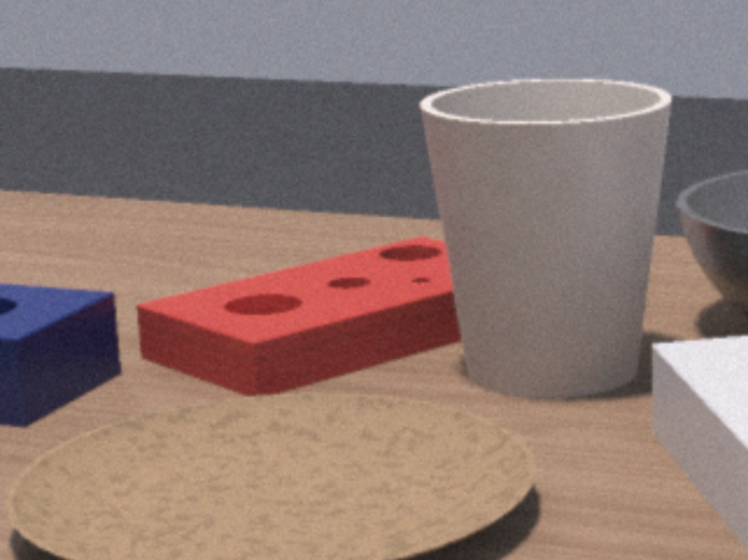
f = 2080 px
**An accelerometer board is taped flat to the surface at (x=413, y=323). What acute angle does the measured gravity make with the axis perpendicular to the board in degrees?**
90°

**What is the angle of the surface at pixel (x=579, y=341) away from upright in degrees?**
8°

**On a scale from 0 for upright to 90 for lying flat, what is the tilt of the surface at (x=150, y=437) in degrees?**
66°

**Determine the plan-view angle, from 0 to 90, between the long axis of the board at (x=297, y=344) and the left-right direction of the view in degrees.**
39°

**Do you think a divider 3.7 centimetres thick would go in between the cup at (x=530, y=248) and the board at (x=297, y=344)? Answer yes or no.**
no

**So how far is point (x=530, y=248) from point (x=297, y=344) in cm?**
8.2 centimetres

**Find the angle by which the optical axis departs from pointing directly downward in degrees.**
75°

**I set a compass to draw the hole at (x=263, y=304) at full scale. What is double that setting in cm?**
2.5 centimetres

